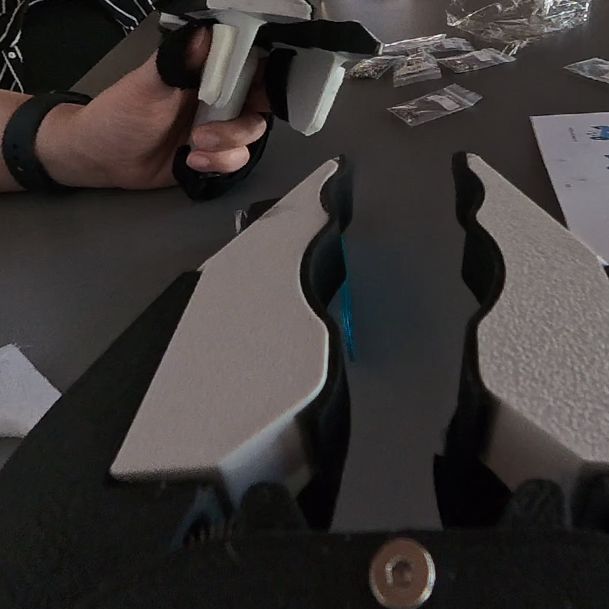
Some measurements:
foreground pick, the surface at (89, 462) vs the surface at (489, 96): the surface at (89, 462)
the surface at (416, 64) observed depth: 42.4 centimetres
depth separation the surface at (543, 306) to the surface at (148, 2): 139.5 centimetres
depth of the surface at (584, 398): 6.9 centimetres
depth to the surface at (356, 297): 24.6 centimetres
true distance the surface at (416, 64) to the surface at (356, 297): 28.1 centimetres
